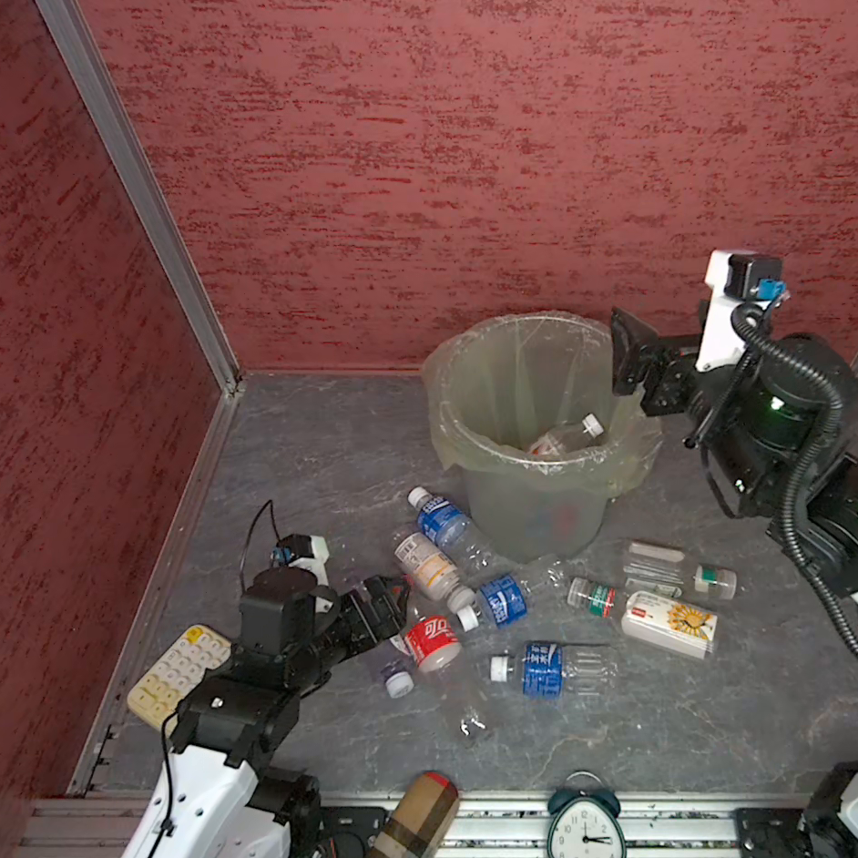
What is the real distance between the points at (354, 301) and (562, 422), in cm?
42.2
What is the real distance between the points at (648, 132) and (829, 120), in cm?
24.3
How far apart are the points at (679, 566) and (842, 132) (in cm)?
64.6
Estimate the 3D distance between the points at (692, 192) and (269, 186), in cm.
62.5
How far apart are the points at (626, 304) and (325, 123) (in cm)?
54.7
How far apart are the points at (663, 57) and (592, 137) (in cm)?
12.8
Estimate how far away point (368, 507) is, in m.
1.057
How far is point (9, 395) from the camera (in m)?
0.736
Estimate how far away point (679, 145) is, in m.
0.917
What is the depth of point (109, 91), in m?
0.866
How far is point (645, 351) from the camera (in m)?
0.523
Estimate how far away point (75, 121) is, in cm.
84.6
